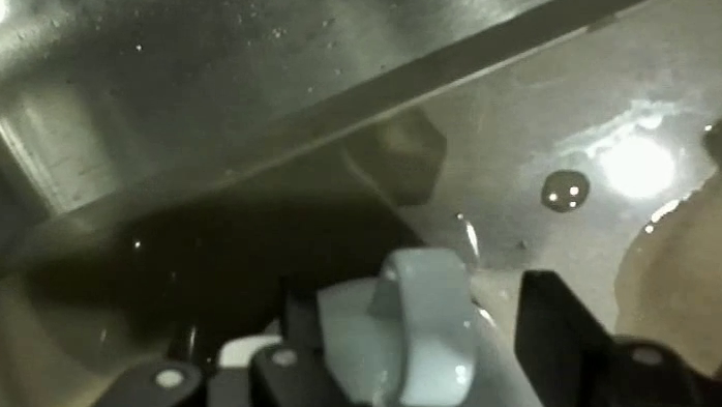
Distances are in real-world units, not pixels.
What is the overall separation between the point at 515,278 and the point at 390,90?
6.3cm

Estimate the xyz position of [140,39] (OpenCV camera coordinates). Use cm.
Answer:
(-10.0, -7.4, 33.9)

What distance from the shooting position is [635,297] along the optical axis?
218 mm

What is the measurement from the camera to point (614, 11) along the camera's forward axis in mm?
177

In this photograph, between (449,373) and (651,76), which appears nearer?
(449,373)

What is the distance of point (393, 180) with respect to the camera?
0.623 feet

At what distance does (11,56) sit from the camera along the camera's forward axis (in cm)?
33.6

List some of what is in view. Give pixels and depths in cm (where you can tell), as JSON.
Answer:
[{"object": "sink", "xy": [240, 92], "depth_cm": 35.4}, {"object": "water puddle", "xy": [566, 192]}, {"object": "handle", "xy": [442, 346], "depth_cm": 16.1}]

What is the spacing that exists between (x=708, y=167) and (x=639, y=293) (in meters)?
0.040

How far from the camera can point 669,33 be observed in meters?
0.180

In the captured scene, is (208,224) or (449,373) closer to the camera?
(449,373)

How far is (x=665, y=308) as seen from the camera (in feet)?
0.729

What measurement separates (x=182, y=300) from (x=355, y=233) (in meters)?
0.050

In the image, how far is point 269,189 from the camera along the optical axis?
187mm

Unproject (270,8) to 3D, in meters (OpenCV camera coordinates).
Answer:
(-0.041, -0.086, 0.340)

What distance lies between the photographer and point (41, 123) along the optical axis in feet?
1.118

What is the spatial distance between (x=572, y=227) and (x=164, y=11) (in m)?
0.215

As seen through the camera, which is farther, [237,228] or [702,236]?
[702,236]
